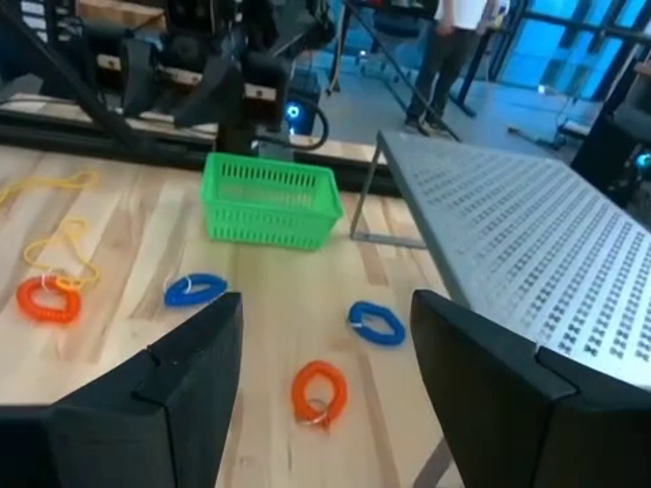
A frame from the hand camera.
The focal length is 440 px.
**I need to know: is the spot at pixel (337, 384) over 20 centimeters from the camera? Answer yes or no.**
yes

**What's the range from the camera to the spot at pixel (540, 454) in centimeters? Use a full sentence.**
The spot at pixel (540, 454) is at a depth of 6.3 centimeters.

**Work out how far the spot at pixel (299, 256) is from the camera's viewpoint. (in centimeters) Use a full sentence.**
From where the picture was taken, the spot at pixel (299, 256) is about 48.9 centimeters away.

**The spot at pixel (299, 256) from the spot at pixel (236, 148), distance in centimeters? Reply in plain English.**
Straight-line distance, the spot at pixel (299, 256) to the spot at pixel (236, 148): 18.6 centimeters.

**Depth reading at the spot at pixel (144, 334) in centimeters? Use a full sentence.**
The distance between the lens and the spot at pixel (144, 334) is 35.4 centimeters.

